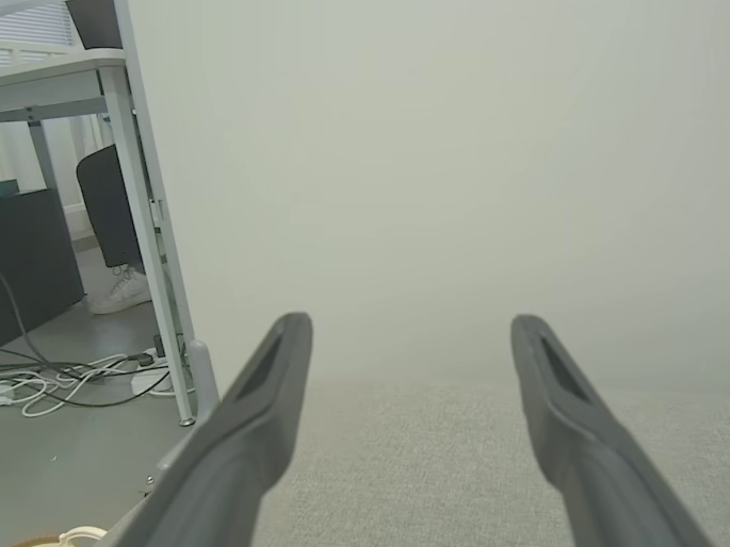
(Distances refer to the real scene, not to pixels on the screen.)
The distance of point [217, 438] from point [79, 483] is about 116.0 centimeters.
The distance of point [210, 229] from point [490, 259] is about 47.9 centimeters.
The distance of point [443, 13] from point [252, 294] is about 53.7 centimeters.
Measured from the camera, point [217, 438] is 7.5 centimeters away.
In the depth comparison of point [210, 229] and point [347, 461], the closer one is point [347, 461].
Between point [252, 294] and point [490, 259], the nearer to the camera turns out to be point [490, 259].
